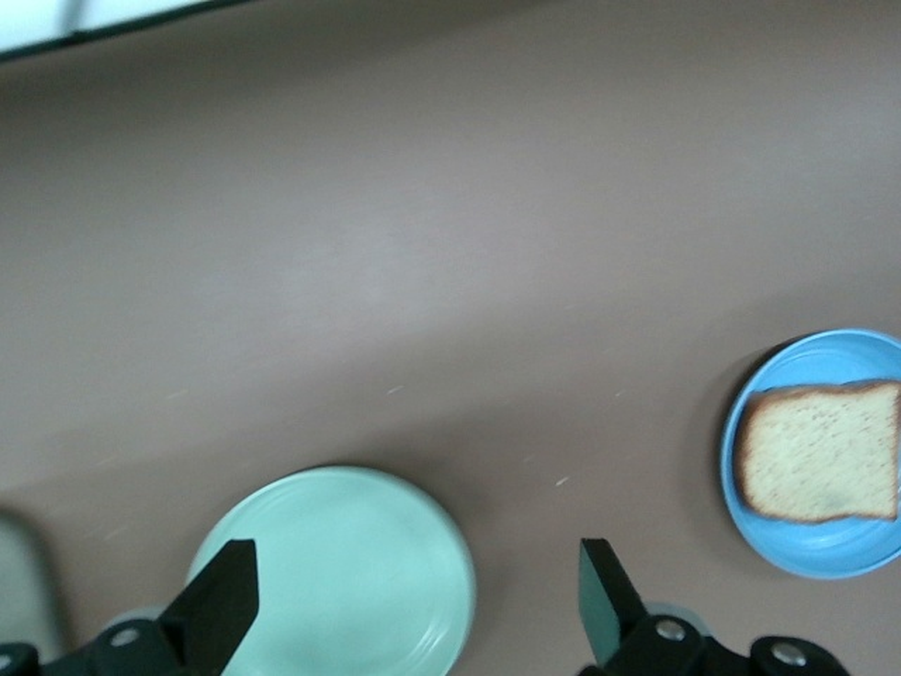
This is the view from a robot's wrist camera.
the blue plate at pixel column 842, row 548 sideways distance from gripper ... 33.0 cm to the right
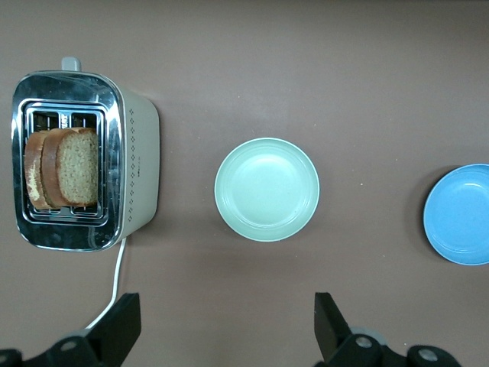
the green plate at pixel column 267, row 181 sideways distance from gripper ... 5.0 cm to the right
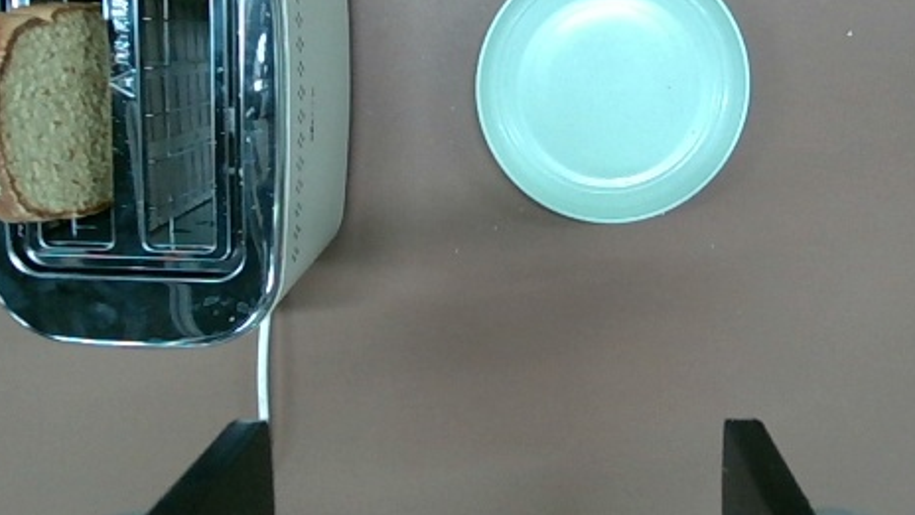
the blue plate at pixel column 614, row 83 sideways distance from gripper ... 5.9 cm to the right
